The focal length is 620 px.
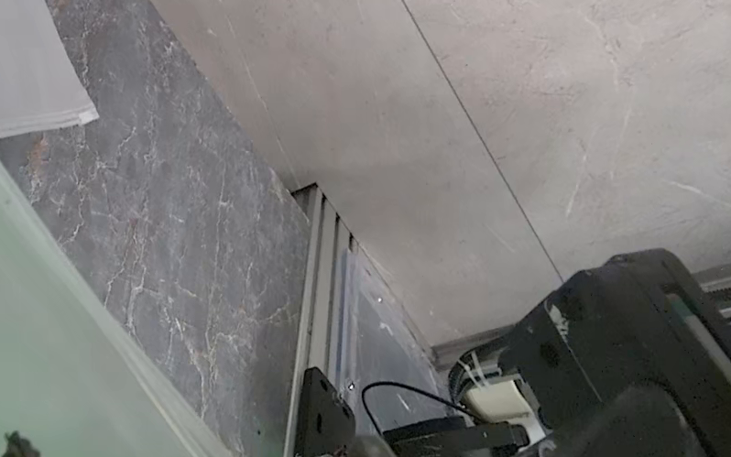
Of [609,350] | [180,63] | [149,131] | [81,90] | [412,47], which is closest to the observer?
[609,350]

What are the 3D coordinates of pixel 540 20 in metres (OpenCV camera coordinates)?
(0.151, -0.179, 0.603)

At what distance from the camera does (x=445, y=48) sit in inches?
24.40

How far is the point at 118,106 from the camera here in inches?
16.75

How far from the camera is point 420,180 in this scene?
0.72m

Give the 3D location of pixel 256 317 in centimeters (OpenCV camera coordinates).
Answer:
(-9.1, 6.7, 51.2)

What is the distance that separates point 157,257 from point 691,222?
566 millimetres

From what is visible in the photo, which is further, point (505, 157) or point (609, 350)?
point (505, 157)

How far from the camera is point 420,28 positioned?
1.991ft

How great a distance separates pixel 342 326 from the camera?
25.70 inches

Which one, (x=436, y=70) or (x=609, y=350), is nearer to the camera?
(x=609, y=350)

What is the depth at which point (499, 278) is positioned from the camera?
807 mm

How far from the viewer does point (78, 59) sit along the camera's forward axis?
399 mm

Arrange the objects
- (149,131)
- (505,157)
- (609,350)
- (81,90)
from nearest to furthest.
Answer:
(609,350)
(81,90)
(149,131)
(505,157)

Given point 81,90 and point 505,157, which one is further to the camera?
point 505,157

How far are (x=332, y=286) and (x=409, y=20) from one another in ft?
0.86

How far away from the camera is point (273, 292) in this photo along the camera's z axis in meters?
0.55

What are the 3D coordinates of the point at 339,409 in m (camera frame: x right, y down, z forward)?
(-0.029, 0.142, 0.565)

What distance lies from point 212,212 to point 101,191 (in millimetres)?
130

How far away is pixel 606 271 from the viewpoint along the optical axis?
0.520 feet

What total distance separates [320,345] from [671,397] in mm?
471

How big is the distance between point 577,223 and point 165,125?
468 mm

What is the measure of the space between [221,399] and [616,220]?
1.586 ft
